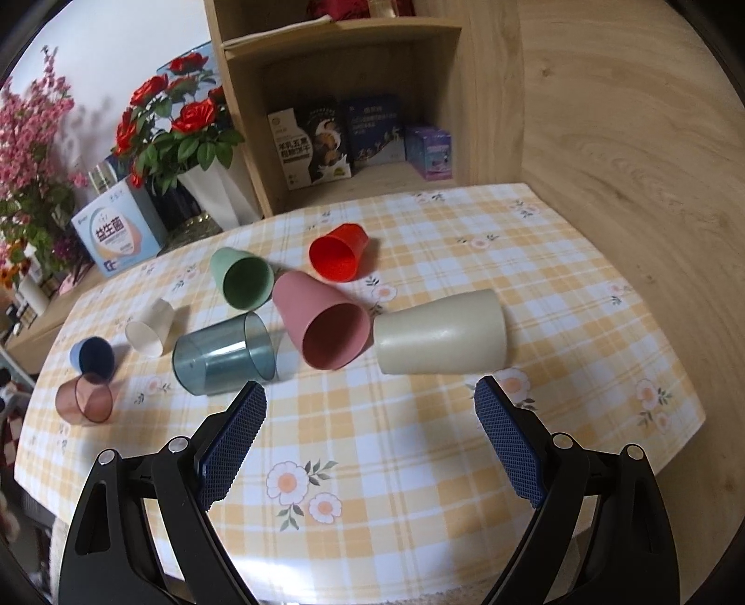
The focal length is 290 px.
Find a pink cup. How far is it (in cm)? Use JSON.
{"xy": [327, 326], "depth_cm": 30.2}
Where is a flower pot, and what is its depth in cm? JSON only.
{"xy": [223, 194], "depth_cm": 49.1}
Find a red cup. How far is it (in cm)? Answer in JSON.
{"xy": [337, 252], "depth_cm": 37.4}
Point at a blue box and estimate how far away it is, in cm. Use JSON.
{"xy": [373, 118], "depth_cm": 64.8}
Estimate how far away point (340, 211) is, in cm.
51.0
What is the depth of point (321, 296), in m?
0.25
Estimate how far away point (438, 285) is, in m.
0.34
